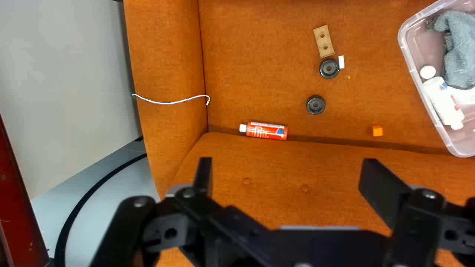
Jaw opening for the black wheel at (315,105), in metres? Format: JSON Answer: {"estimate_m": 0.061}
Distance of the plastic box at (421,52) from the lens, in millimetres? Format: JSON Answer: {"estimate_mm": 788}
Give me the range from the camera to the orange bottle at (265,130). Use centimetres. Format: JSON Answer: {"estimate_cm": 95.8}
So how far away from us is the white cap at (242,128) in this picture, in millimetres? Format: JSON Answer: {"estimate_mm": 988}
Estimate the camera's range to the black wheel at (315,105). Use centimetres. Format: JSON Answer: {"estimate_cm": 90.4}
